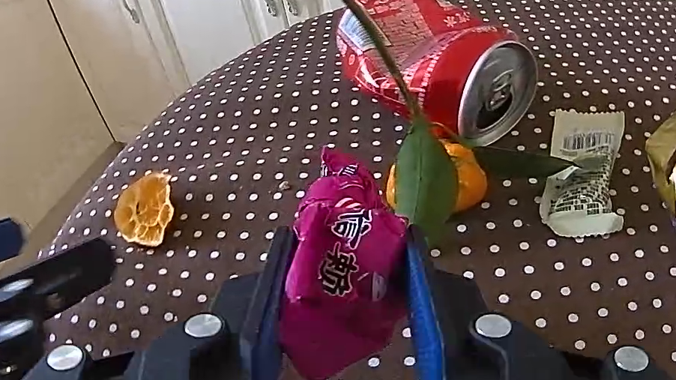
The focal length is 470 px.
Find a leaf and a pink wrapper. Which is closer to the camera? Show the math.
Leaf: pixel (426, 177), depth ~ 16.6 cm
Pink wrapper: pixel (339, 312), depth ~ 9.6 cm
Depths: 9.6 < 16.6
Answer: pink wrapper
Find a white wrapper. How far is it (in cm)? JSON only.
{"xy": [576, 200], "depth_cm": 16.7}
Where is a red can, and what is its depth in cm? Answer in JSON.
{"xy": [472, 75], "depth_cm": 18.5}
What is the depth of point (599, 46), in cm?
26.4
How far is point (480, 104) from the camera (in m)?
0.194
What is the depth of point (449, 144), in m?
0.184
